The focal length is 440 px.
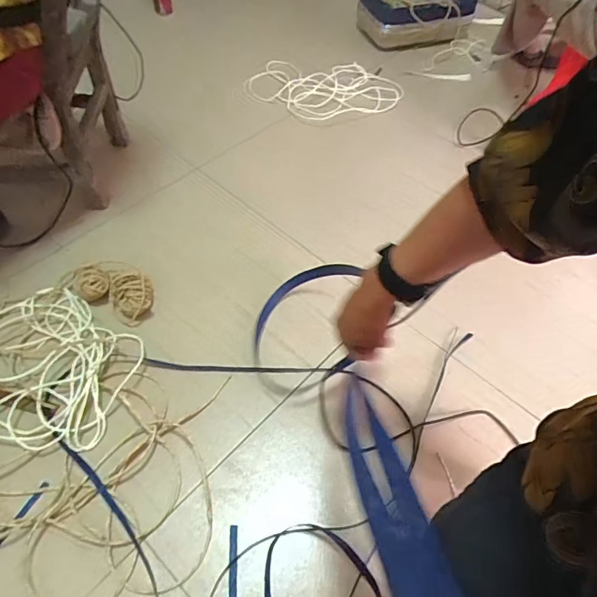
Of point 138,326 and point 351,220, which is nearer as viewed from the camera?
point 138,326

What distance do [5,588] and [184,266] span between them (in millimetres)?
606

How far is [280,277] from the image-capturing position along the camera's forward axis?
0.955m

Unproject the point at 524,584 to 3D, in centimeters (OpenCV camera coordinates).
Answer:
(14.3, 18.0, 27.6)

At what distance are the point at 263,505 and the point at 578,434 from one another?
52.1cm

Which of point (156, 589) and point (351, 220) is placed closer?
point (156, 589)

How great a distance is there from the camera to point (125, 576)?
627 mm

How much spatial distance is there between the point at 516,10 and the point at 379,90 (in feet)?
1.489

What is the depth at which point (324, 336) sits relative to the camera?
2.848 ft

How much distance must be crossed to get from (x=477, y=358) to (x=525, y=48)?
1.297 m

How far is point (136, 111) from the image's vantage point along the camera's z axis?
3.799 feet

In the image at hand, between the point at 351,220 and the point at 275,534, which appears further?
the point at 351,220

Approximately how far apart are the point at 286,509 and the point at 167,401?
0.281 meters

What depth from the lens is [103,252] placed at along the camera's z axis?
0.933 m

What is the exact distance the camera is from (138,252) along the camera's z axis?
3.086ft

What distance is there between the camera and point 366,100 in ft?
4.592

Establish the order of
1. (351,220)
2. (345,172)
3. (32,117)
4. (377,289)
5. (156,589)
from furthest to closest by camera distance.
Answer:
(345,172), (351,220), (32,117), (156,589), (377,289)

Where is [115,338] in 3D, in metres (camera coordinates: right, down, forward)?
(-0.347, 0.077, 0.829)

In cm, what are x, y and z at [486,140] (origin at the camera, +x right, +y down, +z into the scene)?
(55.9, -47.0, 130.2)

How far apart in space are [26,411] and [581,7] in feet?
4.544

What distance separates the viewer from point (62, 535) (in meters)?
0.645

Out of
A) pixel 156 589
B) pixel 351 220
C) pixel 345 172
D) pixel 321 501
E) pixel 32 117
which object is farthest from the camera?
pixel 345 172

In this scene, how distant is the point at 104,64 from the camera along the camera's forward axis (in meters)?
1.007
